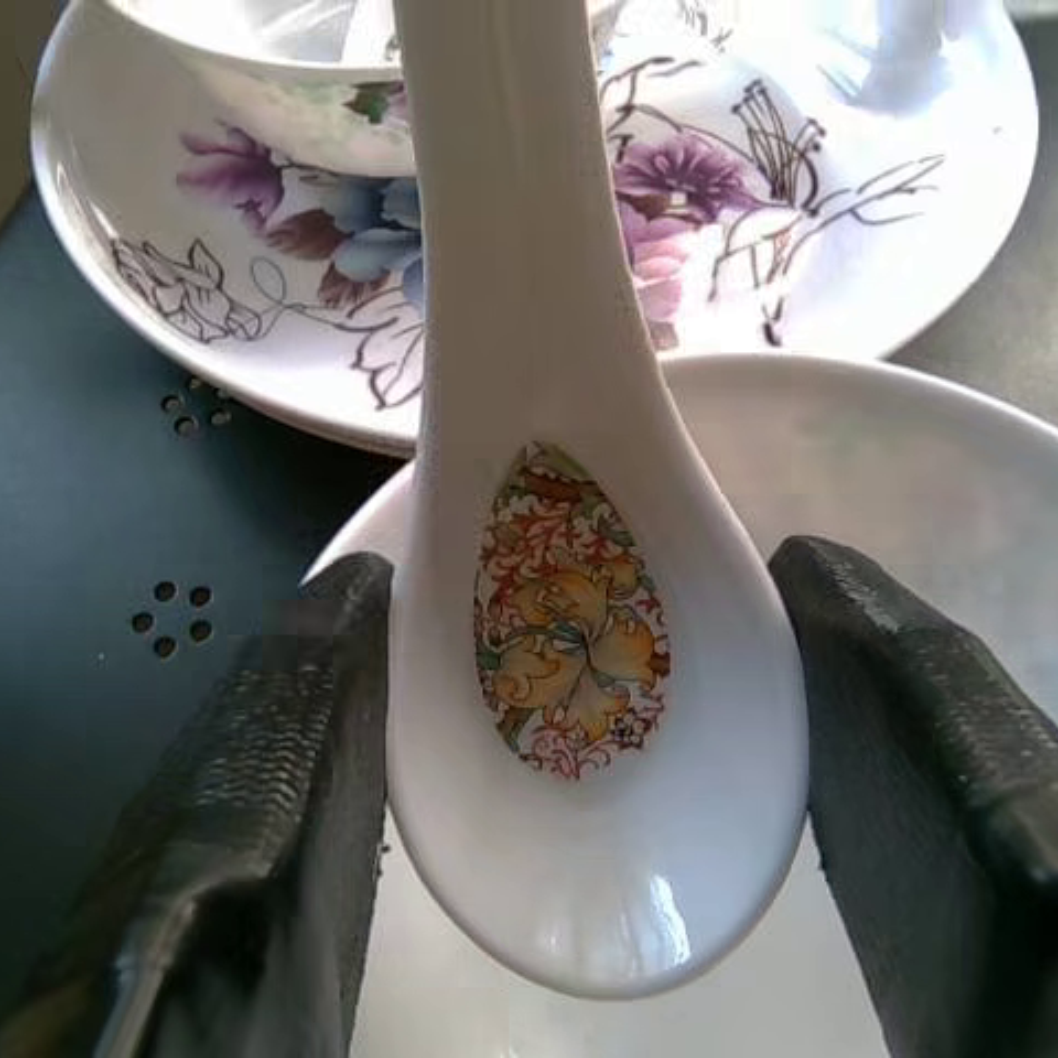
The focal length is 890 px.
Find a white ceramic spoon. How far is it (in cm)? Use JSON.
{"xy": [565, 554], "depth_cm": 10.2}
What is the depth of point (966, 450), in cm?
13.6
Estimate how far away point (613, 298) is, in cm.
8.9
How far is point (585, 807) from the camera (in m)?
0.105
